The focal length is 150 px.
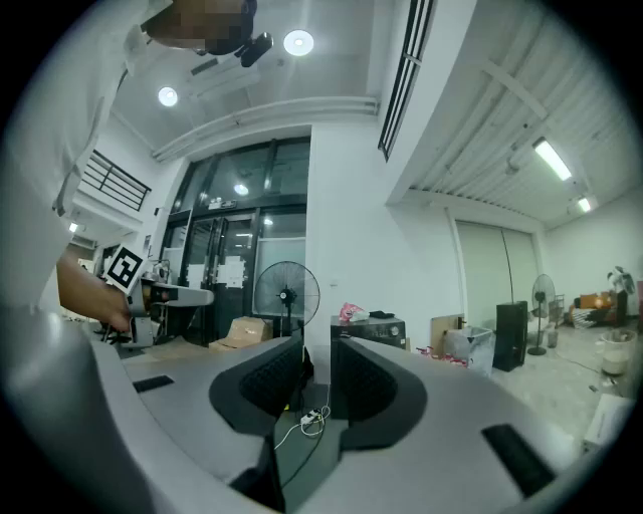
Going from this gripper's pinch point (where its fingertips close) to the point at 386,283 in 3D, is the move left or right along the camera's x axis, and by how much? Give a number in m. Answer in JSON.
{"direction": "right", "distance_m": 0.837}

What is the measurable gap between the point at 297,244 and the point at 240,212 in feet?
4.29

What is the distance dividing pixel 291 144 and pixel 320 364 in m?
4.30

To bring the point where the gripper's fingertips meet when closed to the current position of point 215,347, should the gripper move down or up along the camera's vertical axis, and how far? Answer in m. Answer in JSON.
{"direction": "down", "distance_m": 0.865}

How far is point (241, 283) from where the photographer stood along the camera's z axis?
2309 mm

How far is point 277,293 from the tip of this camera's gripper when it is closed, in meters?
1.80

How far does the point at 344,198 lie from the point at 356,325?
1798 millimetres

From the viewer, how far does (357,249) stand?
2.01 m

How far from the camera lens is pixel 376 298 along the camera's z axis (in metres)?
1.87

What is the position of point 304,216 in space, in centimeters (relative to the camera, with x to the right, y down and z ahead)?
(-31.5, -77.3, 256.5)

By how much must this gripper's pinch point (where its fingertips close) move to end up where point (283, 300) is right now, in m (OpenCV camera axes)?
(-0.425, 0.386, 1.508)

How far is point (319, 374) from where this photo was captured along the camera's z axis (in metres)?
1.61

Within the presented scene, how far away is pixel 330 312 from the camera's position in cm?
186.8

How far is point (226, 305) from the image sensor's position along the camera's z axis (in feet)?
7.42

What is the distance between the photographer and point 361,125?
2536mm

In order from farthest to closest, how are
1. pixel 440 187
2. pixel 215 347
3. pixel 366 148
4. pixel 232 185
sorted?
pixel 232 185
pixel 366 148
pixel 440 187
pixel 215 347

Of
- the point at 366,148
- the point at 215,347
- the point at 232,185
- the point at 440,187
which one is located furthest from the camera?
the point at 232,185

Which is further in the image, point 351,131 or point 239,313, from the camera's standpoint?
point 351,131

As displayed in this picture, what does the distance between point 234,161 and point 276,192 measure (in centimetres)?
172.3

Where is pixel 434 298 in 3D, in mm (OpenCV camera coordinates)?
(1564, 532, 1823)

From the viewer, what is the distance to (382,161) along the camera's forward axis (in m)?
2.31

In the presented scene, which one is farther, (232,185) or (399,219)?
(232,185)

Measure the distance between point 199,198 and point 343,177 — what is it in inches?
125.62

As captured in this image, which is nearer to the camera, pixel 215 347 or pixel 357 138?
pixel 215 347

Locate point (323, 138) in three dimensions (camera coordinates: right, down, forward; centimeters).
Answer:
(-0.2, -239.1, 248.0)

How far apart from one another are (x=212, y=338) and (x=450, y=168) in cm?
449.9

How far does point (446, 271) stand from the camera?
6.206ft
